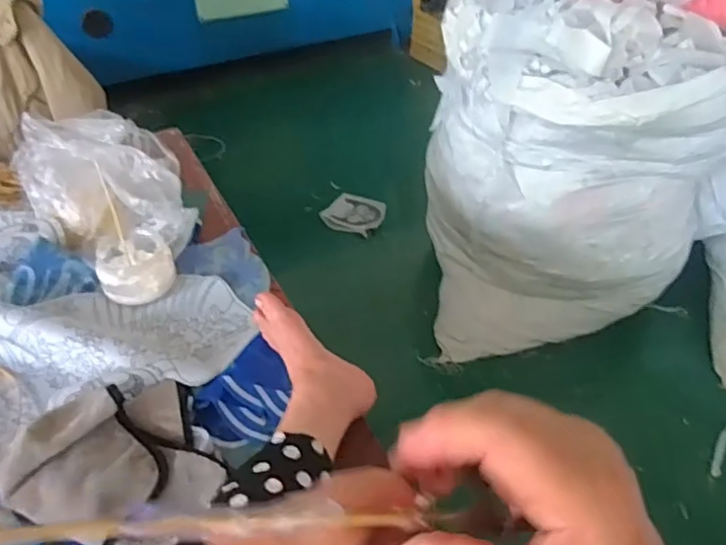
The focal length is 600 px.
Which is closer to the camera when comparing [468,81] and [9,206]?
[9,206]

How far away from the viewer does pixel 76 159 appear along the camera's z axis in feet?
3.124

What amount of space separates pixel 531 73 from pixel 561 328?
0.727 m

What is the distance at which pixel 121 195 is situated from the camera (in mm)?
971

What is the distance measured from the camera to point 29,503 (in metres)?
0.653

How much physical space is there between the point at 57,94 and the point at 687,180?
1571 millimetres

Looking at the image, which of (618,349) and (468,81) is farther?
(618,349)

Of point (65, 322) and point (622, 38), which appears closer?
point (65, 322)

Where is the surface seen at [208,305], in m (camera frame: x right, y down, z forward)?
(-0.239, 0.051, 0.922)

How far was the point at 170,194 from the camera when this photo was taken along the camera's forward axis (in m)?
1.012

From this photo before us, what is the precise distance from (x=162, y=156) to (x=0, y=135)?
726mm

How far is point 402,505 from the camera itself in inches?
8.34

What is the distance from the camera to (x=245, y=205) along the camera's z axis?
2.390m

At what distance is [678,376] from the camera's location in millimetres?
1740

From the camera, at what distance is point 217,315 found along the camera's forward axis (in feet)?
2.997

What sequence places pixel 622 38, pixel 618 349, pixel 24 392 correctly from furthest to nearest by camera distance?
pixel 618 349 > pixel 622 38 > pixel 24 392

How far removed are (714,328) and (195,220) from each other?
5.021 feet

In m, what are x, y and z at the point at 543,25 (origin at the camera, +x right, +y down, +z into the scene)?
(0.394, -0.541, 1.305)

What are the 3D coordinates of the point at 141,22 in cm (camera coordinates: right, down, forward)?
(-96.0, -108.4, 258.3)

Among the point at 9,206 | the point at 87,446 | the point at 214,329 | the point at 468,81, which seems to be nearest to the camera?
the point at 87,446

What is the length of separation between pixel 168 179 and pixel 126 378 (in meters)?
0.383

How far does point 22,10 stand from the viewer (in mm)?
1392

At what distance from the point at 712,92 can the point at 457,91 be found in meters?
0.564
